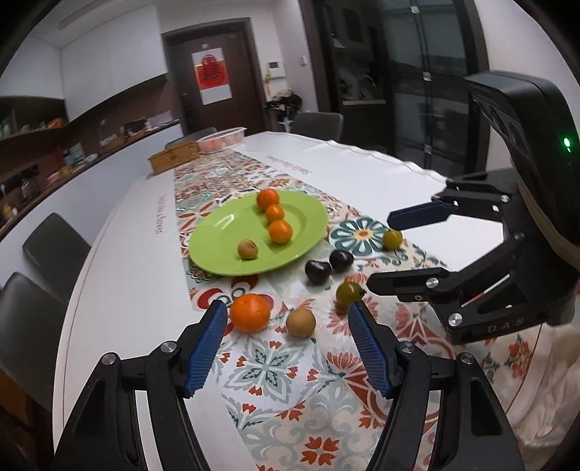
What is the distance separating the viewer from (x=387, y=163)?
536mm

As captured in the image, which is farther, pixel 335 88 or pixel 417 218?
pixel 335 88

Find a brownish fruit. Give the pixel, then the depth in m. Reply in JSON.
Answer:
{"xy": [247, 249], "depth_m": 0.283}

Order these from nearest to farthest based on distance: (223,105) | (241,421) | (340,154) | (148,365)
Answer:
(148,365), (241,421), (340,154), (223,105)

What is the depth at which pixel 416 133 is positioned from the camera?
1.18m

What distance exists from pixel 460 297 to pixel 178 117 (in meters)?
2.40

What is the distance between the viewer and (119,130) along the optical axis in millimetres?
1495

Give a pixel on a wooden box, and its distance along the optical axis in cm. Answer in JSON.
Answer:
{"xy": [174, 158], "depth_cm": 94.1}

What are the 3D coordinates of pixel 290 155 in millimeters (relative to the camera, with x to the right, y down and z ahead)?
(9, -301, 697)

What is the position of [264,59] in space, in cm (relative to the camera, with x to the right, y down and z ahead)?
(-25.0, -205.9, 180.0)

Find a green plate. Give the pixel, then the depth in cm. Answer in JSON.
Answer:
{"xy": [232, 232], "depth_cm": 35.7}

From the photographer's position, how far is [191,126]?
2.02m

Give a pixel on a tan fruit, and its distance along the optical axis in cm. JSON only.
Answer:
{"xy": [301, 321], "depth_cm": 19.1}

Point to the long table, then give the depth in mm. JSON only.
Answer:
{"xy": [119, 275], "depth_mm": 331}

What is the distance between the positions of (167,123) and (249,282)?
218.3 cm

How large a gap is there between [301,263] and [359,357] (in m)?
0.14

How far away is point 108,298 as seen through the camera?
0.930 feet

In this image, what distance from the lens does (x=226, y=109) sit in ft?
6.90

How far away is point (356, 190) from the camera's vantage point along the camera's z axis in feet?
1.39

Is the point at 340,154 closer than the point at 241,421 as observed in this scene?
No

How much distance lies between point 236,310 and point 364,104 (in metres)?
2.56

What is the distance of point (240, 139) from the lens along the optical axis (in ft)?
3.44
